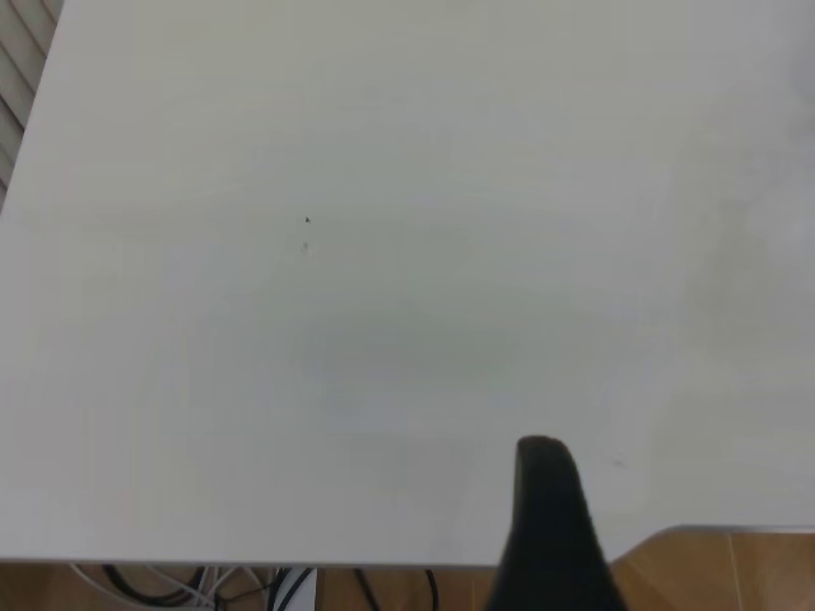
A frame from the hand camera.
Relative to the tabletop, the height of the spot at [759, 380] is 0.0 inches.
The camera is 18.7 inches above the tabletop.
